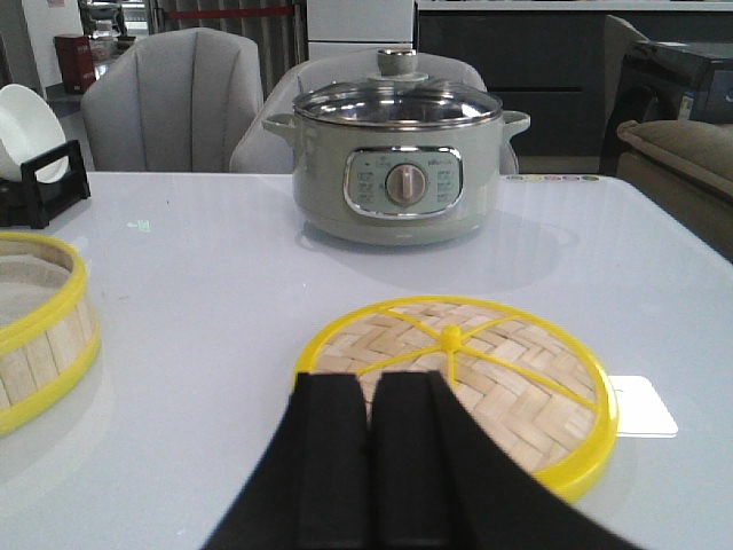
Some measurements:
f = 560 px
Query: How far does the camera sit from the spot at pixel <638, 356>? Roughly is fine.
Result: The spot at pixel <638, 356> appears at a camera distance of 17 inches.
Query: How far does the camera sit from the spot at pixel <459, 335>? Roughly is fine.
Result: The spot at pixel <459, 335> appears at a camera distance of 15 inches.
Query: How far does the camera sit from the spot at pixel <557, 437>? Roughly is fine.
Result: The spot at pixel <557, 437> appears at a camera distance of 13 inches.
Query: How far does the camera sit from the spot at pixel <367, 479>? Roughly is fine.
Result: The spot at pixel <367, 479> appears at a camera distance of 3 inches.
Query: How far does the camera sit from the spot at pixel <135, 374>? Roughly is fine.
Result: The spot at pixel <135, 374> appears at a camera distance of 17 inches.
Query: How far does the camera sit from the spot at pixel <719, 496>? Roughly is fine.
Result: The spot at pixel <719, 496> appears at a camera distance of 13 inches.
